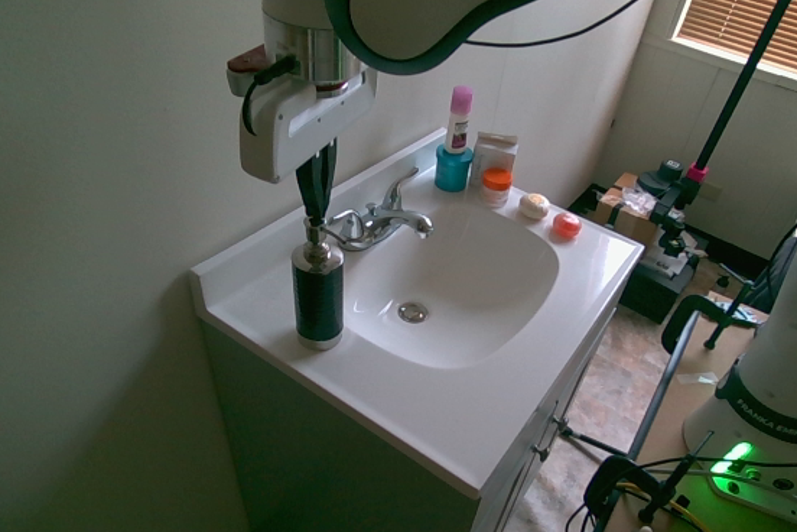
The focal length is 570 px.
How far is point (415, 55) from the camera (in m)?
0.41
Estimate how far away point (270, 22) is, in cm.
48.7
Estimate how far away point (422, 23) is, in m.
0.39
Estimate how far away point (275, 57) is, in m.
0.50
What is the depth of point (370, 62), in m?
0.42
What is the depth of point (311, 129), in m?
0.54
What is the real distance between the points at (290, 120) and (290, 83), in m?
0.03
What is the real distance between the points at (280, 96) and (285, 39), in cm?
4.7
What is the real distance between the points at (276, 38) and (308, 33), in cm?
3.2
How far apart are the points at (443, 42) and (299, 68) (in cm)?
16.3
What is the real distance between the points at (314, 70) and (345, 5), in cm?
12.4
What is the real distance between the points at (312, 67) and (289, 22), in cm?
3.9
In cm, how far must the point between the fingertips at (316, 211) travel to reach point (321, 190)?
4.1
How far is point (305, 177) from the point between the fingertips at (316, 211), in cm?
5.8
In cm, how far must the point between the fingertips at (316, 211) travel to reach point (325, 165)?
6.6
